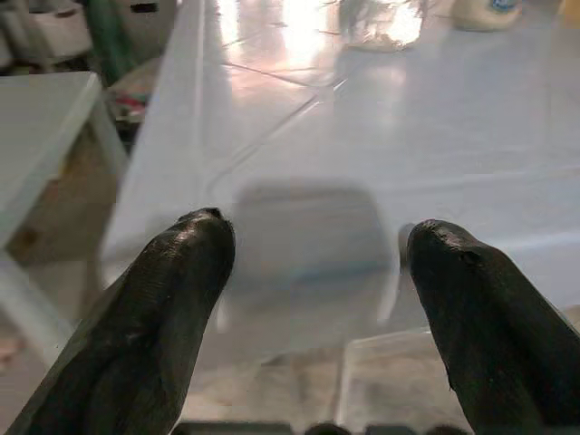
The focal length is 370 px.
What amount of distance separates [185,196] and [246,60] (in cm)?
13.2

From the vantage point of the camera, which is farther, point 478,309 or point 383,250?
point 383,250

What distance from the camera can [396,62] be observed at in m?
0.218

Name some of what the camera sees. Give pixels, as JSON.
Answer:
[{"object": "table", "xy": [363, 136]}]

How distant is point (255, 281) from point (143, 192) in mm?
53

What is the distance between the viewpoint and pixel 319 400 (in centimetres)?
76.7

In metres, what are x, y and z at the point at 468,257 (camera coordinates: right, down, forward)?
(0.036, 0.008, 0.075)

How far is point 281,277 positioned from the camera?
99mm

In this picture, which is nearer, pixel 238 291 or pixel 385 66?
pixel 238 291

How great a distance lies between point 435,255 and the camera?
88 millimetres

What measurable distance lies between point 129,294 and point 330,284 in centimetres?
5.5

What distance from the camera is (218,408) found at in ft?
2.504

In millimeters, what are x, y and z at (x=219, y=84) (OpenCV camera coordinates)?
(-39, -69, 190)

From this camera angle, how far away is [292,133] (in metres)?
0.150

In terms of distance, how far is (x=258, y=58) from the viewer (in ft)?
0.730

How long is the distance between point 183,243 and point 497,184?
0.356 ft

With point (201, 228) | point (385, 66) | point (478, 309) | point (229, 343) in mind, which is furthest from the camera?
point (385, 66)

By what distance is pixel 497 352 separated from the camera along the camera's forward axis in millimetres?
63
